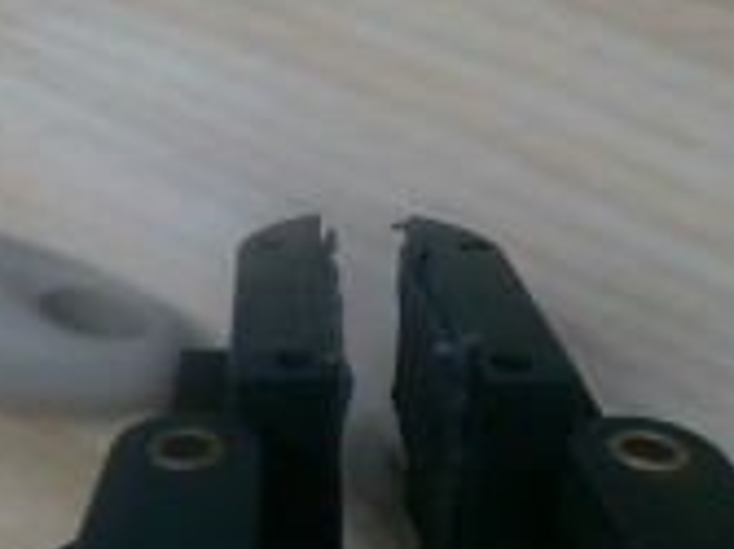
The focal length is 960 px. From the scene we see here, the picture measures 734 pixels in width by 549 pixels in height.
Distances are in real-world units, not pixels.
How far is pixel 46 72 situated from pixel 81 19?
1.2cm

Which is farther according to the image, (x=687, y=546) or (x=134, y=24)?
(x=134, y=24)

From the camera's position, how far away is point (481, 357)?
7.7cm

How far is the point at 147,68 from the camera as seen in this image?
0.15m

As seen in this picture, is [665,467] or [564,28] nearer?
[665,467]

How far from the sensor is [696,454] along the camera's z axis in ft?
0.24

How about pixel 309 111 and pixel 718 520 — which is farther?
pixel 309 111

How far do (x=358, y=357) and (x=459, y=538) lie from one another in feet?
0.09

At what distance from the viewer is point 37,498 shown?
0.11 meters

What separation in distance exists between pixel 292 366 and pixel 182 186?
0.07 m

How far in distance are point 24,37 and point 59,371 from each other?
0.07 m

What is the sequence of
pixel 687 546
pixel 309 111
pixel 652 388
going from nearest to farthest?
1. pixel 687 546
2. pixel 652 388
3. pixel 309 111

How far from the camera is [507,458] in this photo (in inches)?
3.01

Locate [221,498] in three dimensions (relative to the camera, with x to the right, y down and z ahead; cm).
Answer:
(-1.0, 1.5, 6.5)

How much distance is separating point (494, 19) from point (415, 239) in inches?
2.54

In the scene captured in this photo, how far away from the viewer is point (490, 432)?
7.6 cm

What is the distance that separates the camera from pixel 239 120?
5.55 inches

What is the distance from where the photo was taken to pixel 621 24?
0.15 meters

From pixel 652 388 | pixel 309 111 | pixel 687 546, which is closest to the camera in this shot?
pixel 687 546

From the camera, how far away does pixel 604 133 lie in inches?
5.45

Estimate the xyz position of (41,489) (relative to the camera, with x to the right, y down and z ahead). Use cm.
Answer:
(-4.0, 2.6, 11.4)

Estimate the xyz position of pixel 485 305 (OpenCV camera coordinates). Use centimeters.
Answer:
(1.0, 0.3, 8.4)

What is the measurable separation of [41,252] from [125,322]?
0.049ft
